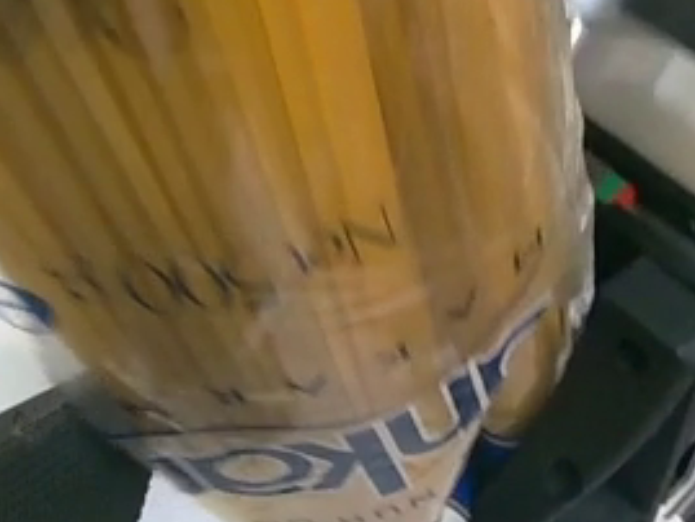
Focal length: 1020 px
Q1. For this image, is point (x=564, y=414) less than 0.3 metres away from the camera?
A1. yes

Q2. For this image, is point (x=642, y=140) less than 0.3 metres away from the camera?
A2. yes

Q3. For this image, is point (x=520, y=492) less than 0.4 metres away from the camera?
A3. yes

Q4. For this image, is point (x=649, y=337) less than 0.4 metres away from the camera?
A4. yes

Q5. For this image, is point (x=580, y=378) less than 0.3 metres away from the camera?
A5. yes

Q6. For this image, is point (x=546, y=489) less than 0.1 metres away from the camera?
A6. no

